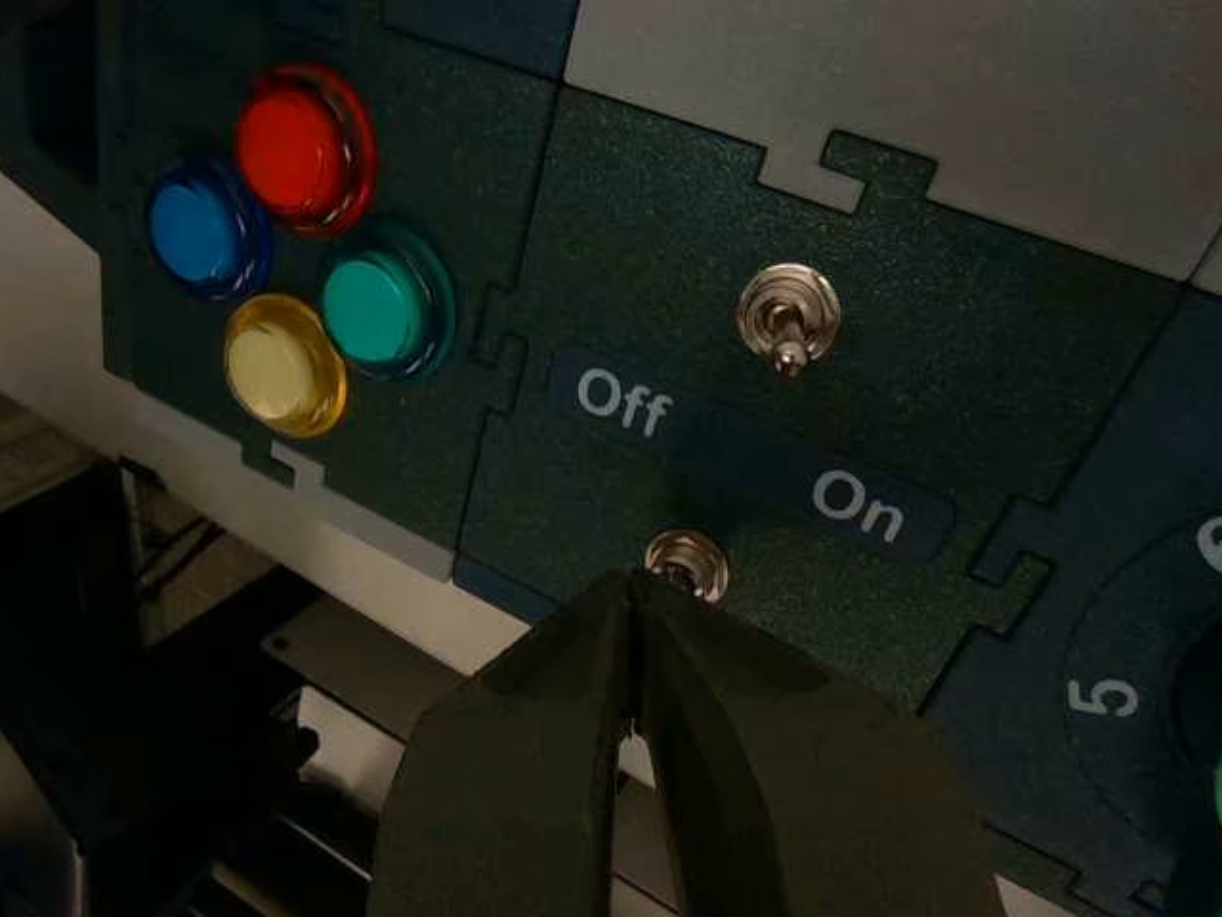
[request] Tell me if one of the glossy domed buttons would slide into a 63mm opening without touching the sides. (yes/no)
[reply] Yes.
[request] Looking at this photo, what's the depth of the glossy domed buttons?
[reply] It's about 154mm away.
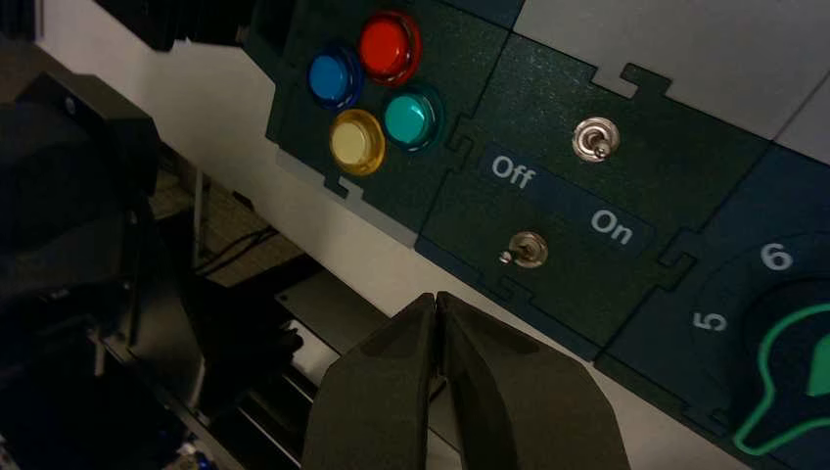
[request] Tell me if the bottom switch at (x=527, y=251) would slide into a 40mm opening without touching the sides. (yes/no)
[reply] Yes.
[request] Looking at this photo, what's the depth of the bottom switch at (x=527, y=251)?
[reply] It's about 186mm away.
